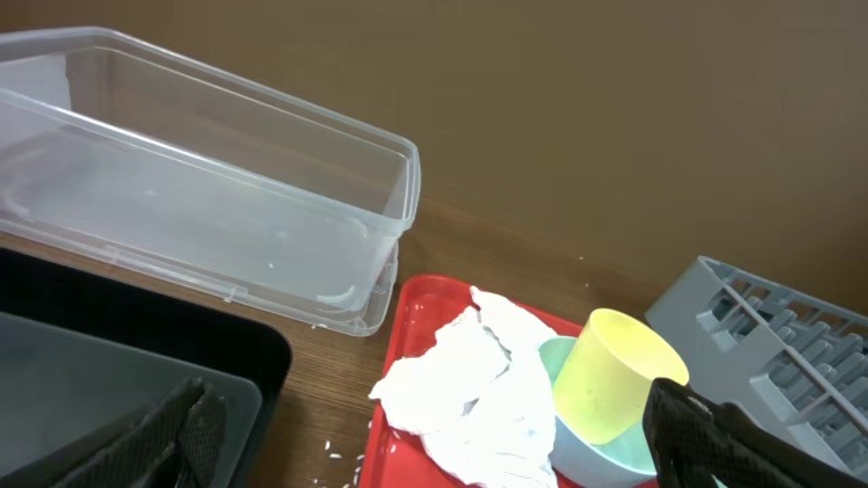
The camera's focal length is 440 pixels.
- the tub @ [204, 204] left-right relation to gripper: left
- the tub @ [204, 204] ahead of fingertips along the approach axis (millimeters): 210
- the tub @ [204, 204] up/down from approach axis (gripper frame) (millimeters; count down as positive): 35
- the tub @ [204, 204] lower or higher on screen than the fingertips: higher
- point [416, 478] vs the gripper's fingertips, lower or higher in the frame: lower
